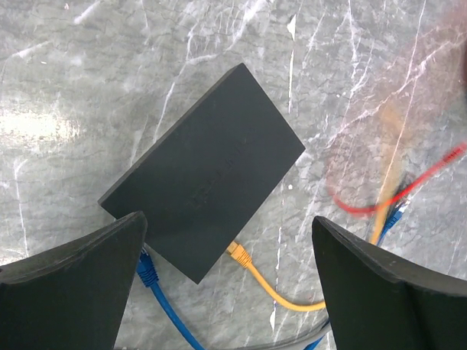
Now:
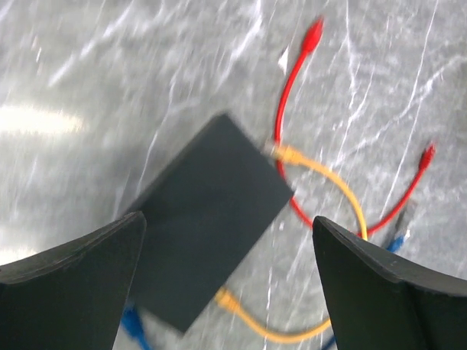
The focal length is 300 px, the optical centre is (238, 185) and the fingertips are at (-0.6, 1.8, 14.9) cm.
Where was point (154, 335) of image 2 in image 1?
[168, 285]
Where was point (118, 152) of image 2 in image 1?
[137, 96]
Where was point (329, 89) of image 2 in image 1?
[334, 58]
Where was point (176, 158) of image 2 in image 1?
[193, 107]
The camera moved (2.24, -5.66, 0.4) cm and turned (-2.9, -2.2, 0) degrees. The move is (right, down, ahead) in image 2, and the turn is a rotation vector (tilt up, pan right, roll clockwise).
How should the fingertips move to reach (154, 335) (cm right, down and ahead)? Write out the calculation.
Match in image 1: (168, 285)
Lens distortion: small
Without the rotation = (168, 285) rotated by (2.9, 2.2, 0) degrees = (181, 268)
Disparity in y = 268 - 335 = -67 px
Pixels from centre = 268 - 185 = 83 px
Depth = (focal length × move down - pixels from centre × move ahead) / disparity = (300 × (-5.66) - 83 × 0.4) / (-67) = (-1698 - 33.2) / (-67) = -1731.2 / (-67) = 25.8 cm
Right of the camera ≈ -7.4 cm
Down from the camera ≈ 13.0 cm
Offset = (right, down, depth) - fingertips = (-7.4, 13.0, 25.8) - (-0.6, 1.8, 14.9) = (-6.8, 11.2, 10.9) cm
Would the fingertips close on that exact spot? no
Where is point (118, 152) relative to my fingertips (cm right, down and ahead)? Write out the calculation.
Match in image 1: (137, 96)
Lens distortion: small
Without the rotation = (137, 96) rotated by (2.9, 2.2, 0) degrees = (148, 80)
Disparity in y = 80 - 152 = -72 px
Pixels from centre = 80 - 185 = -105 px
Depth = (focal length × move down - pixels from centre × move ahead) / disparity = (300 × (-5.66) - (-105) × 0.4) / (-72) = (-1698 - (-42)) / (-72) = -1656 / (-72) = 23.0 cm
Right of the camera ≈ -9.4 cm
Down from the camera ≈ -2.6 cm
Offset = (right, down, depth) - fingertips = (-9.4, -2.6, 23.0) - (-0.6, 1.8, 14.9) = (-8.8, -4.4, 8.1) cm
Would the fingertips close on that exact spot? no
